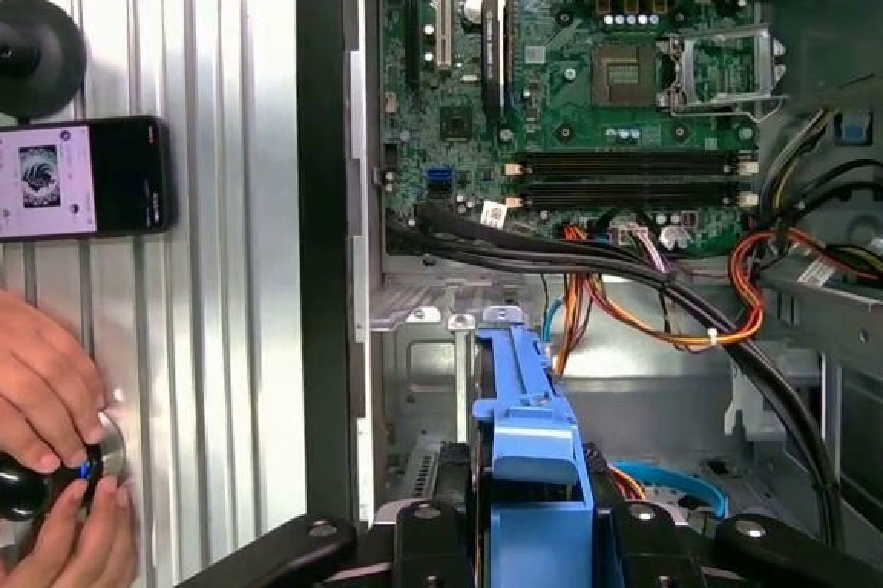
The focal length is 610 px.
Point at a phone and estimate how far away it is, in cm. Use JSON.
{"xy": [80, 178], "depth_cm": 40.7}
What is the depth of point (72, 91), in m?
0.415
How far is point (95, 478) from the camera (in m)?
0.403
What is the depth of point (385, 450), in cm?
39.5
